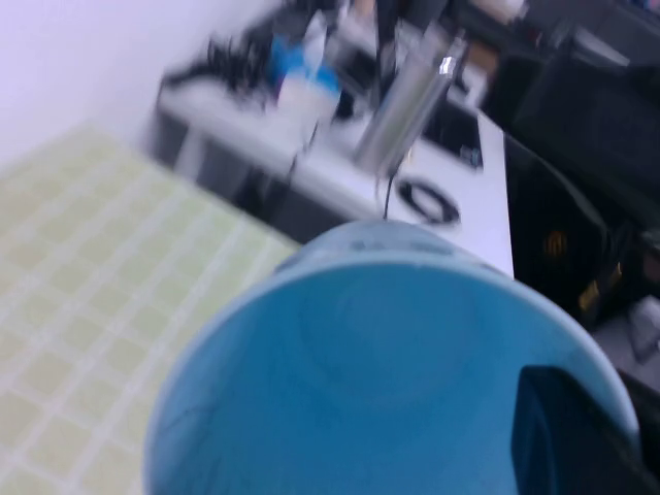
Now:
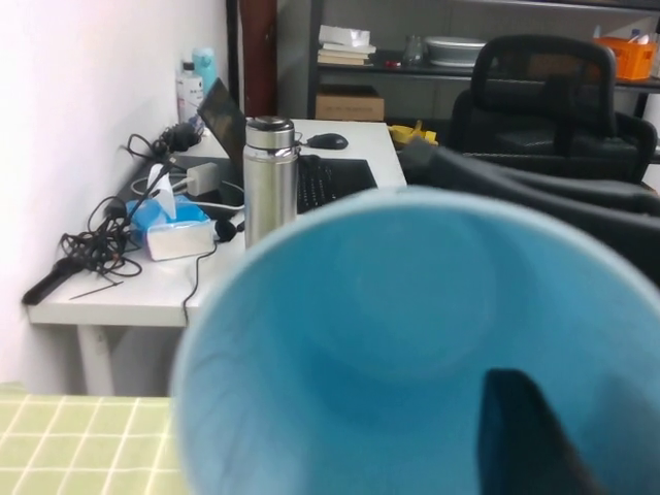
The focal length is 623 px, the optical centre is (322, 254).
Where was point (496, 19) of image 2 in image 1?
[644, 43]
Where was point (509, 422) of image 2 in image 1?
on the gripper
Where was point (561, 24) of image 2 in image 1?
out of view
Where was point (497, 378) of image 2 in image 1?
on the gripper
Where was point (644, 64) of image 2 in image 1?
out of view
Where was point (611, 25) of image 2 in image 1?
out of view
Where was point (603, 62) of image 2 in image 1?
out of view
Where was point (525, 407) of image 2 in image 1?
on the gripper
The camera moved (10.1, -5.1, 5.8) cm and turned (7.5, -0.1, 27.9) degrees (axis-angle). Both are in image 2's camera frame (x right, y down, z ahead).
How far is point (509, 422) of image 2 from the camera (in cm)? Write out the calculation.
In image 1: it moves with the camera, so can't triangulate
Depth ~ 9.1 cm
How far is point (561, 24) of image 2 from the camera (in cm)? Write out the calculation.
In image 1: out of view, so can't triangulate
Depth ~ 224.5 cm
